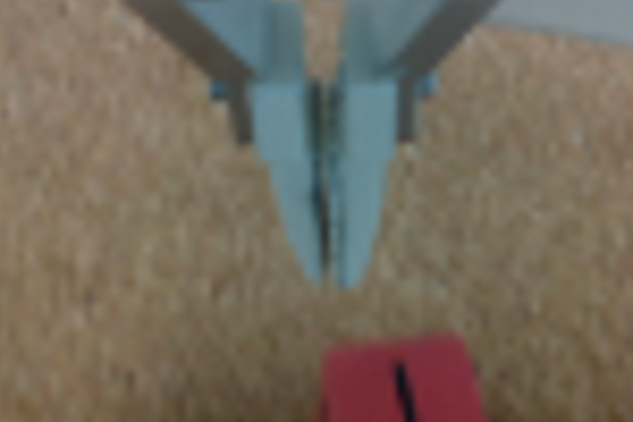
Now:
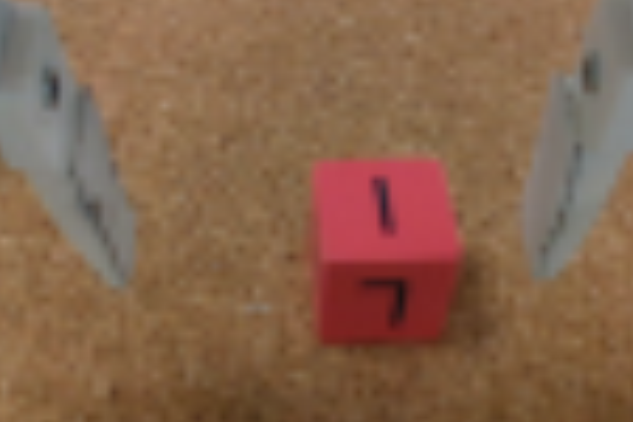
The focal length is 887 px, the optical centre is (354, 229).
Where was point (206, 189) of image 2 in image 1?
[199, 351]
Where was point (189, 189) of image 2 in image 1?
[180, 352]
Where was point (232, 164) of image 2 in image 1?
[225, 318]
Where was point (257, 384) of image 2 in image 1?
out of view
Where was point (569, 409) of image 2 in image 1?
out of view
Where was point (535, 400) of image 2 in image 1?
out of view
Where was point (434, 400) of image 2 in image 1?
out of view
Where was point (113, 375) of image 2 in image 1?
out of view
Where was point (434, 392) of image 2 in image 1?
out of view
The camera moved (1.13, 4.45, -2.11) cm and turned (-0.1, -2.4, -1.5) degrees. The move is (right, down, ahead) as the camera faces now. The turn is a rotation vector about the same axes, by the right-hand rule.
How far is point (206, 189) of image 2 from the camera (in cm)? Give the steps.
In image 1: (199, 351)
Lens distortion: small
Corrected for the turn = (199, 351) rotated by (0.1, 2.4, 1.5) degrees = (234, 345)
Disparity in y = 345 - 189 = 156 px
Pixels from centre = 345 - 229 = 116 px
Depth = (focal length × move down - pixels from centre × move ahead) / disparity = (887 × 4.45 - 116 × (-2.11)) / 156 = (3947.15 - (-244.76)) / 156 = 4191.91 / 156 = 26.9 cm
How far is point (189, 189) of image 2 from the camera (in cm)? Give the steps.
In image 1: (180, 352)
Lens distortion: small
Corrected for the turn = (180, 352) rotated by (0.1, 2.4, 1.5) degrees = (215, 345)
Disparity in y = 345 - 189 = 156 px
Pixels from centre = 345 - 229 = 116 px
Depth = (focal length × move down - pixels from centre × move ahead) / disparity = (887 × 4.45 - 116 × (-2.11)) / 156 = (3947.15 - (-244.76)) / 156 = 4191.91 / 156 = 26.9 cm
